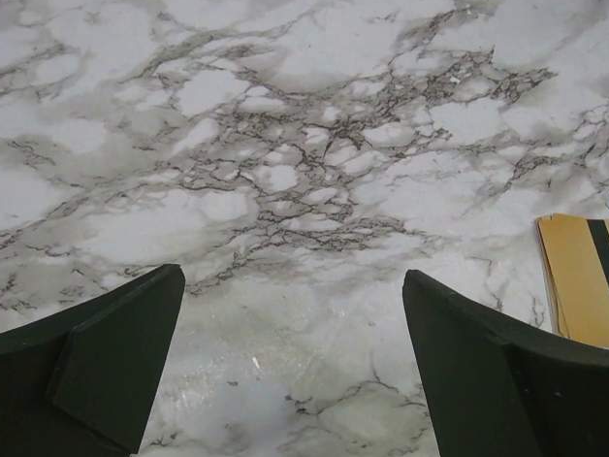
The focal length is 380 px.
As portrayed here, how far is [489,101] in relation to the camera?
1.017 feet

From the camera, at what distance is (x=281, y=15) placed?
341 mm

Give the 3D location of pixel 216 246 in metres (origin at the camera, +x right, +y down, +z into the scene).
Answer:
(-0.058, 0.012, 0.253)

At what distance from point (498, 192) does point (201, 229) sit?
215mm

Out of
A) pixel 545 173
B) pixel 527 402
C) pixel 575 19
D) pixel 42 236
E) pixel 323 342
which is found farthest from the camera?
pixel 575 19

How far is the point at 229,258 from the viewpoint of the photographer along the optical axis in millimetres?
250

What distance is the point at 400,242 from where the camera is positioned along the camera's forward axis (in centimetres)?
25.8

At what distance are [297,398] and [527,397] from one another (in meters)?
0.172

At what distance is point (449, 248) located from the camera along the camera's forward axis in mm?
257

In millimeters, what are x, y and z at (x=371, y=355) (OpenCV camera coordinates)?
(41, 77, 228)

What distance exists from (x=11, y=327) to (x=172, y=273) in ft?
0.531

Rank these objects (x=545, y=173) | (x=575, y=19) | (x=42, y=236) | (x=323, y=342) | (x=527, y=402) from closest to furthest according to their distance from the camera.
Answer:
(x=527, y=402), (x=323, y=342), (x=42, y=236), (x=545, y=173), (x=575, y=19)

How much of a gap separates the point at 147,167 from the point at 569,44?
0.378 metres

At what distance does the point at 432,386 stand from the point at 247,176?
199 millimetres

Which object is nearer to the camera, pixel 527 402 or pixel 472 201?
pixel 527 402

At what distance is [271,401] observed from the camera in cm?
21.7

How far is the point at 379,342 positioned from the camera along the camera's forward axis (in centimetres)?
23.2

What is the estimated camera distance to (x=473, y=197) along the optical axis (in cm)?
27.4

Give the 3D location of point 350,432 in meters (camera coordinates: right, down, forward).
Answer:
(0.026, 0.115, 0.212)

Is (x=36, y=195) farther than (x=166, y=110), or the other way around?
(x=166, y=110)

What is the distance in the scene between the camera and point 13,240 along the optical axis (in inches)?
9.82

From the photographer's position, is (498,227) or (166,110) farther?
(166,110)

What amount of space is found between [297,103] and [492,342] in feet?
0.848
